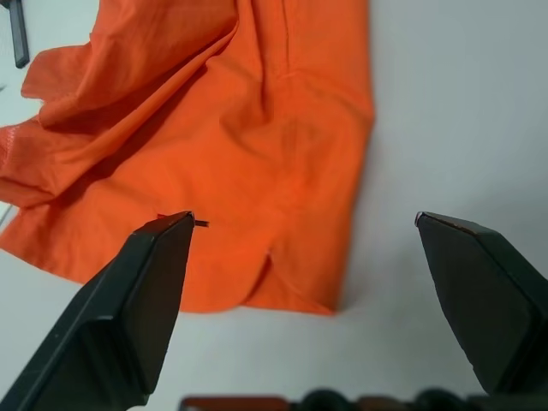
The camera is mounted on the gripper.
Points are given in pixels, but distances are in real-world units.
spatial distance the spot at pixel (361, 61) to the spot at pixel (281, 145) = 0.063m
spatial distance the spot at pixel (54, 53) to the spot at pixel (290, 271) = 0.230m
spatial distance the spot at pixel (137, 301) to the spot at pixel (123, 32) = 0.202m
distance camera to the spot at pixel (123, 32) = 0.207m
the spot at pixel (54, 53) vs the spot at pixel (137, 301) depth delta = 0.173m
